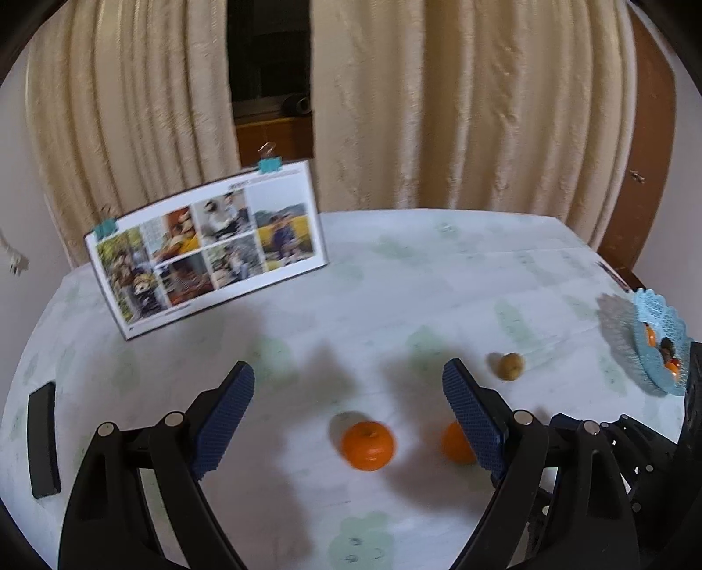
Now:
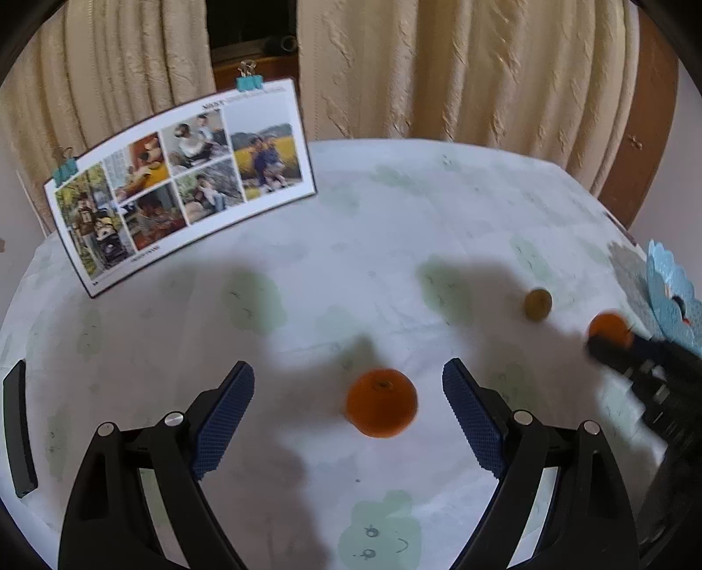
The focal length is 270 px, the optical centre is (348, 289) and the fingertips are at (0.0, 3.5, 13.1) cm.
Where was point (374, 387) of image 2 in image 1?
[363, 432]
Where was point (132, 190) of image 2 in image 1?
[167, 254]
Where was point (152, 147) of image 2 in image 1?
[185, 219]
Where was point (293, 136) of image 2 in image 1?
[307, 214]
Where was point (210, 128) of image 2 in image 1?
[236, 206]
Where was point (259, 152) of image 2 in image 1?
[279, 229]
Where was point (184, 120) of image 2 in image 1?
[213, 198]
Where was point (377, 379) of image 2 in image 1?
[366, 427]
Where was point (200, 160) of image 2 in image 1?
[227, 234]
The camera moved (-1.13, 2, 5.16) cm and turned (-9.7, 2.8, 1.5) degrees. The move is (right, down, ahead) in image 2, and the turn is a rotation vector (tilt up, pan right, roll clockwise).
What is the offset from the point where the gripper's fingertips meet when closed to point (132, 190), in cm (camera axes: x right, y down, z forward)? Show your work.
Match in image 1: (167, 254)
Lens distortion: too large to triangulate
Depth by eye ≈ 18.7 cm
Right of the camera ≈ -21.1 cm
Down from the camera ≈ -9.6 cm
From the fingertips = (right, down, depth) - fingertips = (-21.1, -9.6, 18.7) - (0.0, 3.5, 13.1) = (-21.1, -13.1, 5.6) cm
Would closing now pinch that exact spot? no
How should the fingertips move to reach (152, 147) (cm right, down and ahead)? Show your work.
Match in image 1: (185, 219)
Lens distortion: too large to triangulate
Depth by eye ≈ 18.1 cm
Right of the camera ≈ -18.7 cm
Down from the camera ≈ -13.5 cm
From the fingertips = (right, down, depth) - fingertips = (-18.7, -13.5, 18.1) - (0.0, 3.5, 13.1) = (-18.7, -17.0, 5.0) cm
Would closing now pinch that exact spot? no
